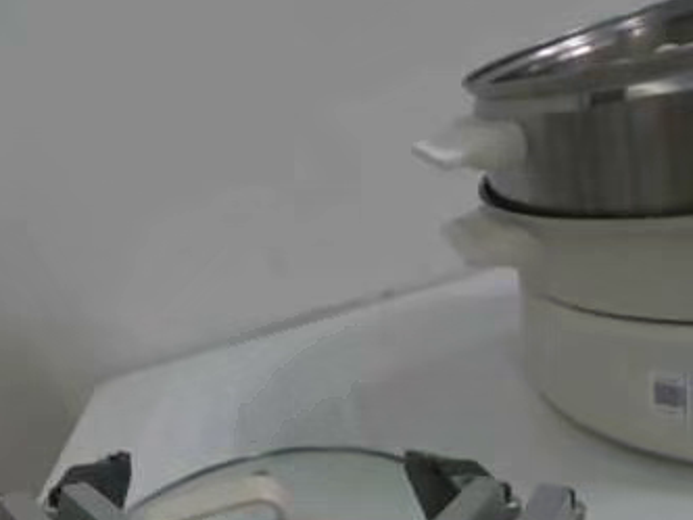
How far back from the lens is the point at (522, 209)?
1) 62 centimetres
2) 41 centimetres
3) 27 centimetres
2
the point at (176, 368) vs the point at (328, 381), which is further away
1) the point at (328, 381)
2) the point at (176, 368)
2
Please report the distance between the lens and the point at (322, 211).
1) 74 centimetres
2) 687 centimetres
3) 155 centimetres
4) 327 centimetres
1
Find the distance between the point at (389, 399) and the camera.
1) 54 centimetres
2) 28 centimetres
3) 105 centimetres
1
